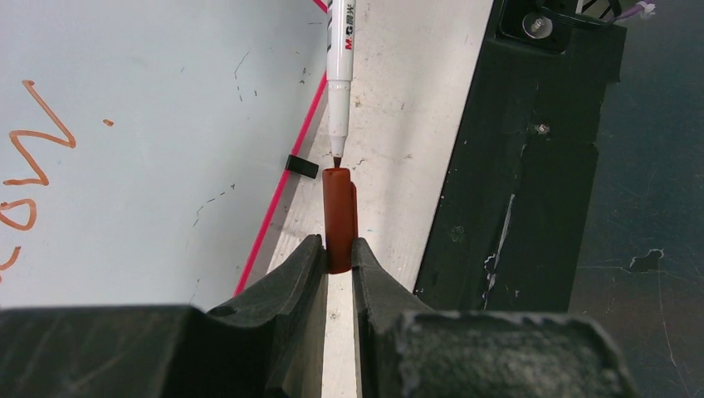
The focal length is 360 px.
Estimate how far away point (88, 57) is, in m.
0.20
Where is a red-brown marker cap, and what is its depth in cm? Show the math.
Position in the image: (339, 215)
Edges: (338, 166), (343, 272)
Apparent span = √((343 − 338)² + (272 − 166)²) = 106 px
Actual span ≈ 4.1 cm
Distance = focal length × actual span / apparent span = 360 × 4.1 / 106 = 13.9 cm
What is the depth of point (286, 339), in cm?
6.6
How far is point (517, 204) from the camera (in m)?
0.33
